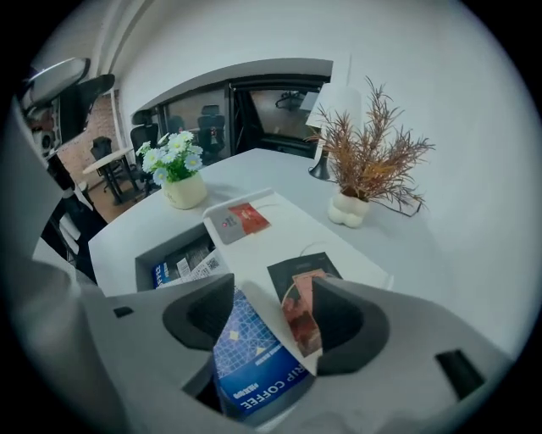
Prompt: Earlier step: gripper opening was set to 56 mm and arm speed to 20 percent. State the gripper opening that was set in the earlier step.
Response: 56 mm

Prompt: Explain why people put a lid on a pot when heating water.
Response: A lid traps heat and steam, so the water boils faster and uses less energy.

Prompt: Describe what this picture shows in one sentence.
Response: A gripper holds a blue drip coffee packet over a white table with an open box, other packets, a pot of white and blue flowers, a pot of reddish-brown foliage and a lamp.

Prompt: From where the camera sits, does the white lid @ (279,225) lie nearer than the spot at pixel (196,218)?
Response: yep

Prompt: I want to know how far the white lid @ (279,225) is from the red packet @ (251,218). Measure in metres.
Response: 0.041 m

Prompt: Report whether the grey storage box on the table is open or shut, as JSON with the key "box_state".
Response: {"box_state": "open"}

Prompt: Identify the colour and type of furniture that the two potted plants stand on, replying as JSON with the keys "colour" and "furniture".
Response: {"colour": "white", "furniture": "table"}

